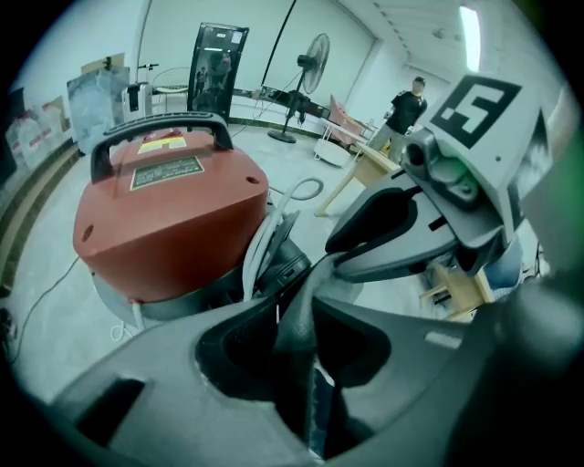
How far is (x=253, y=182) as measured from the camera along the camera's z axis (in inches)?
4.40

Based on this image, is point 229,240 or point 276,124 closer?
point 229,240

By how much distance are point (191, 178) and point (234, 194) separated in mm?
40

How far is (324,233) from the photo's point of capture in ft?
2.519

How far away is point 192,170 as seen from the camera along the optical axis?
0.313ft

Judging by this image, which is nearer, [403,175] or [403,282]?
[403,175]

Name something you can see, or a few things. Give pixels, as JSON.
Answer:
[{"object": "vacuum cleaner", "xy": [168, 219]}, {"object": "black handle", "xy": [164, 121]}, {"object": "dust bag", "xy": [295, 343]}]

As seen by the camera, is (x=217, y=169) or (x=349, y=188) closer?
(x=217, y=169)

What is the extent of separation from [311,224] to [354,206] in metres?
0.645

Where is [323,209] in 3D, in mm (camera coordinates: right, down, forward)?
(188, -119, 804)

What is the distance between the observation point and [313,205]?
906 millimetres

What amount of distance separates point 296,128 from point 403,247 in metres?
2.757

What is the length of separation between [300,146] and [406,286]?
1.927m

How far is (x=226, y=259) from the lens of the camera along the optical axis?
0.103 meters

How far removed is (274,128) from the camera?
197.5 cm

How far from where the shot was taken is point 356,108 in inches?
86.54

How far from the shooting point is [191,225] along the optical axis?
7.1cm

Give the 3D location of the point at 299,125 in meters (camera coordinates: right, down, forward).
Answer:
(0.140, -1.865, 2.124)
